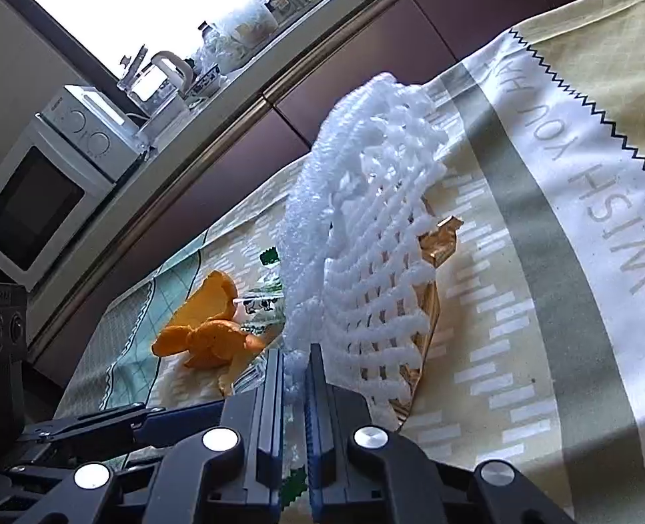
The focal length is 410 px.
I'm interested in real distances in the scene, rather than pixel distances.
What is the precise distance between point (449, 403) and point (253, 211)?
278 mm

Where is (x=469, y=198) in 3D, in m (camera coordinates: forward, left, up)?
(0.199, -0.076, 0.032)

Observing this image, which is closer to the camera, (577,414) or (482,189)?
(577,414)

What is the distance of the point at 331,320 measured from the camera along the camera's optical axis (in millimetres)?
113

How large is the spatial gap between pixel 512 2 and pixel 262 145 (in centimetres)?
63.9

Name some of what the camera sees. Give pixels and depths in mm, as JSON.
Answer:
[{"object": "white microwave", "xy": [46, 192], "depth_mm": 749}]

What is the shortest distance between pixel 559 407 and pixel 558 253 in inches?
2.47

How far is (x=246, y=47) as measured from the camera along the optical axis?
1.022m

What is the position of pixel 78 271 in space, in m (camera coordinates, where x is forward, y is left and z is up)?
(0.654, 0.444, -0.018)

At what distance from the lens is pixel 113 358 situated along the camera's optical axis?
0.389m

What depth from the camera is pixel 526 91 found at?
215 millimetres

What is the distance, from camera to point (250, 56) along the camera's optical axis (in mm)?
1009

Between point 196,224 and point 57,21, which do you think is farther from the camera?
point 57,21

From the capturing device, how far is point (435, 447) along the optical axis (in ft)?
0.421

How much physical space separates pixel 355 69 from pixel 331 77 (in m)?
0.048

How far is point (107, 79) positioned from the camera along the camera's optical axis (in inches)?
42.02

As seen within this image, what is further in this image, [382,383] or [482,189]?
[482,189]

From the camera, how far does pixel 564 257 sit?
140 mm
